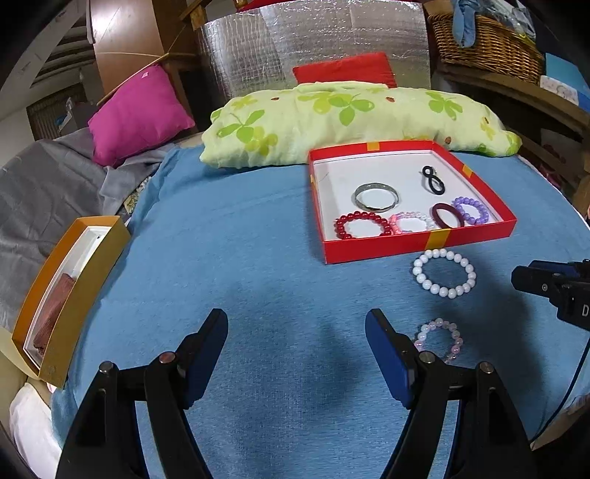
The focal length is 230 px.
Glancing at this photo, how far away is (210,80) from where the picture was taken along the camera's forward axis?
0.754m

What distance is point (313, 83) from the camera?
69.4 centimetres

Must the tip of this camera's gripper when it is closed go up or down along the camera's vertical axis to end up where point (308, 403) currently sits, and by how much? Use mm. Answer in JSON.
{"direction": "down", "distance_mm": 82}

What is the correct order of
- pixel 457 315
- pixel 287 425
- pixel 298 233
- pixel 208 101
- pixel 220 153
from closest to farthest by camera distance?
1. pixel 287 425
2. pixel 457 315
3. pixel 298 233
4. pixel 220 153
5. pixel 208 101

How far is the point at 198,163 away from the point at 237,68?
2.110ft

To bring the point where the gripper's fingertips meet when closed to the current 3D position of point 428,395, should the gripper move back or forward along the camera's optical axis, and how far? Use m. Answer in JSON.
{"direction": "back", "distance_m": 0.079}

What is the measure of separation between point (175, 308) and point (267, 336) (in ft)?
0.406

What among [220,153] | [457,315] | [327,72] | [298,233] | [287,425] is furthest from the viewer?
[327,72]

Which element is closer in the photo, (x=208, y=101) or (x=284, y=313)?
(x=284, y=313)

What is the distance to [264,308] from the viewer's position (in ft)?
0.704

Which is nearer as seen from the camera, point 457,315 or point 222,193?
point 457,315

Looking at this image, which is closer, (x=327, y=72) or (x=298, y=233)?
(x=298, y=233)

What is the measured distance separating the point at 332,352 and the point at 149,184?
57.4cm

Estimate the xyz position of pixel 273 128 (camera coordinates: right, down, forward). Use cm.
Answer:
(-4.0, -23.7, 38.4)

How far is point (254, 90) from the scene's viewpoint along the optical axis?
82.5 centimetres

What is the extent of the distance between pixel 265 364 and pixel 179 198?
1.377 feet

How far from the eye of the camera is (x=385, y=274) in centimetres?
21.2

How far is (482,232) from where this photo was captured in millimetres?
195

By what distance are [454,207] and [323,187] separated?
0.202 m

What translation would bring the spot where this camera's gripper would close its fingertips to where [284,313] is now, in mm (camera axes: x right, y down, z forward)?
(-10, 22, 76)

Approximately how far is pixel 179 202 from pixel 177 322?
307 millimetres

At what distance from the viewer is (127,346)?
0.209 metres

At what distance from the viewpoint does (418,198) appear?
0.908 ft

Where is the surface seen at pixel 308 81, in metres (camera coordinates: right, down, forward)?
(0.058, -0.708, 0.739)

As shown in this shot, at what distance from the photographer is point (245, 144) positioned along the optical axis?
0.395 meters

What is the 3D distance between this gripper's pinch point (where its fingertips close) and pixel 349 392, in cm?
8.7

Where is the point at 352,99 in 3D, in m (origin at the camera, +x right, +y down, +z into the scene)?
(0.112, -0.300, 0.357)
